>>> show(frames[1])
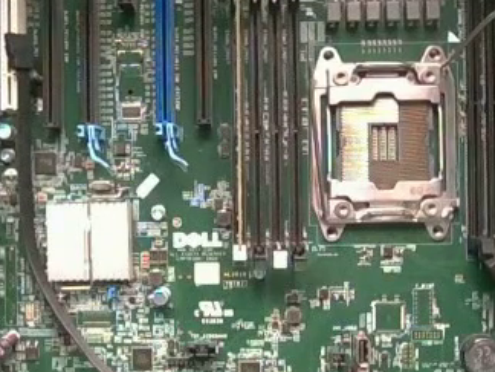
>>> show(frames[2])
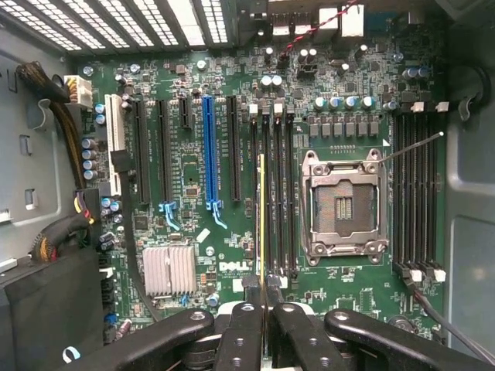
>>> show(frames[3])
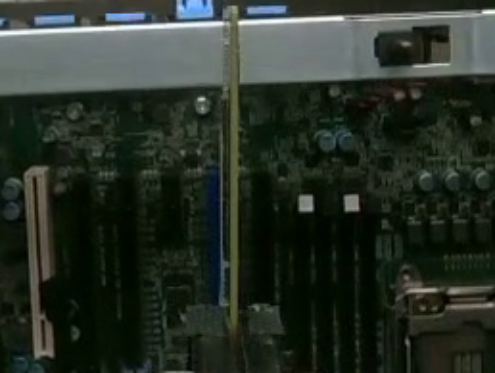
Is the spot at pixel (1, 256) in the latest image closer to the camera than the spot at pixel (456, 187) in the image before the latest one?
nope
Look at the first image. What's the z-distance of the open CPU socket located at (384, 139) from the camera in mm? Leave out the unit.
325
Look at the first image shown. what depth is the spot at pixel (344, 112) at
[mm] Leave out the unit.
324
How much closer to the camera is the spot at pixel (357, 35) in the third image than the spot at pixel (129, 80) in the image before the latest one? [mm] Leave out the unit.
71
